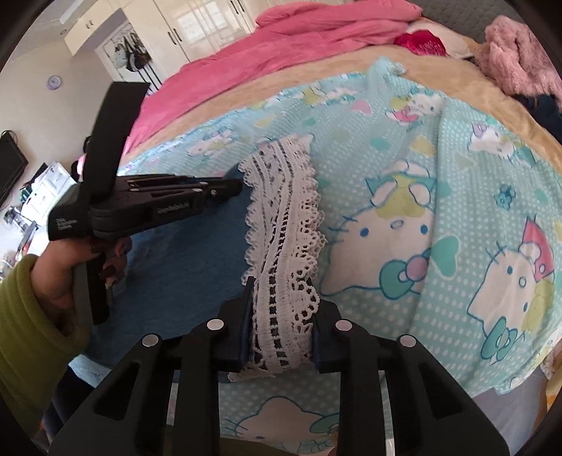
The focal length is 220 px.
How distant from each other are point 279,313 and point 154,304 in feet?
0.44

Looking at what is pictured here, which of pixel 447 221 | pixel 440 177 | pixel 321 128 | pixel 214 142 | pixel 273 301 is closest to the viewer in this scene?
pixel 273 301

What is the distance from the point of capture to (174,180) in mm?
198

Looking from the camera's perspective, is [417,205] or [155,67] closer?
[417,205]

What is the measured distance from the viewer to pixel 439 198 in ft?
0.43

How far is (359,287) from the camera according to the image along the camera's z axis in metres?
0.12

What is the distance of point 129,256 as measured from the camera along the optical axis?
0.681 feet

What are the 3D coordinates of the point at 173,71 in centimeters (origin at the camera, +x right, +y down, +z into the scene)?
(-129.1, -195.2, 186.3)

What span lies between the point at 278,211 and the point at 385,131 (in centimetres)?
16.4

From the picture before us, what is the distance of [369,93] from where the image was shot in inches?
9.63

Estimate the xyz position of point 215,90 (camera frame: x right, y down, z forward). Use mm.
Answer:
(-221, -493, 616)

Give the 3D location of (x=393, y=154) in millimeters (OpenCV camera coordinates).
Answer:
(108, -72, 173)

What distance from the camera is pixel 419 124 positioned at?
19.5cm

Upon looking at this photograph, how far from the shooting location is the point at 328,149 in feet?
0.69

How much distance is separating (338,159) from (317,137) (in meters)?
0.06

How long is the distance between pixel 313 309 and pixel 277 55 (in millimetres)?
836

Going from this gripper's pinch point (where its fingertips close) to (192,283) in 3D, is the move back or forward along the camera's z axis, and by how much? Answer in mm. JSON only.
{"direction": "forward", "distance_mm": 28}

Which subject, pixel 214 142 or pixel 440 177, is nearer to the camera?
pixel 440 177

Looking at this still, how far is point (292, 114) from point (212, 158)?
0.14m

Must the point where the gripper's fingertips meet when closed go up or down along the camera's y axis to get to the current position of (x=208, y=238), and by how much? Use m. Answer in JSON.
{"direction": "up", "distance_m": 0.030}

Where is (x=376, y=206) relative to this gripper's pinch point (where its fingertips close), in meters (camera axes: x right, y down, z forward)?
(0.071, -0.054, 0.018)

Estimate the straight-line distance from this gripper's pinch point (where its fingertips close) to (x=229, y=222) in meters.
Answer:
0.08

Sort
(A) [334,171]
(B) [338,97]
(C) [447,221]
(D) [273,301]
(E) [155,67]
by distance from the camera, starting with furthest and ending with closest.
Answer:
1. (E) [155,67]
2. (B) [338,97]
3. (A) [334,171]
4. (C) [447,221]
5. (D) [273,301]

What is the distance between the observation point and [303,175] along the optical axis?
166 millimetres

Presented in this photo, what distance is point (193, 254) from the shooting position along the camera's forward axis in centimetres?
17.5

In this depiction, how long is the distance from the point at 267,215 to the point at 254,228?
0.01 metres

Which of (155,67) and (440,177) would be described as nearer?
(440,177)
